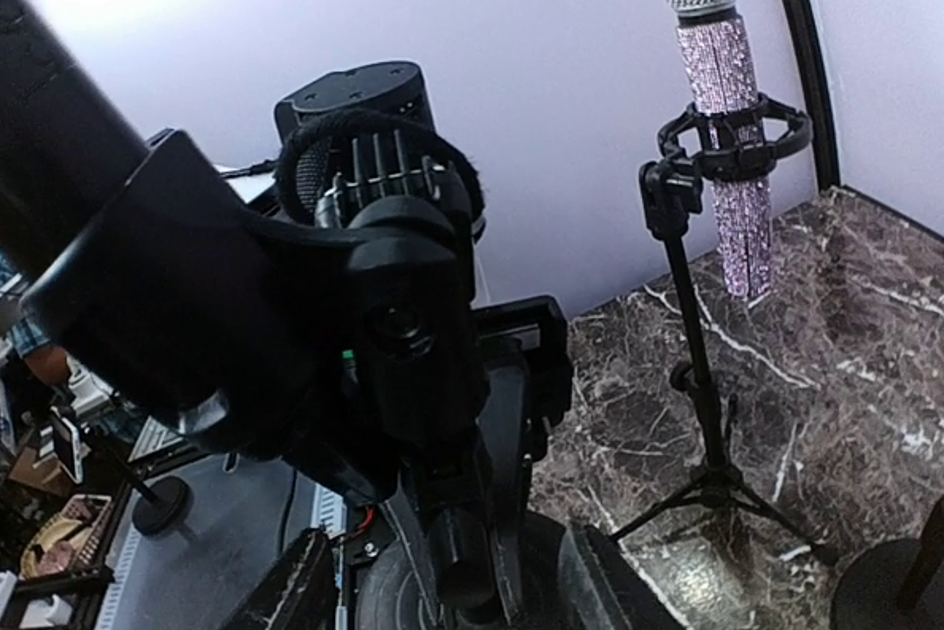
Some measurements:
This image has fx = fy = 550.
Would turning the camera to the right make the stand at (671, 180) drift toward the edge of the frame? No.
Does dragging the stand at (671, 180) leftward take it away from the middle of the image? No.
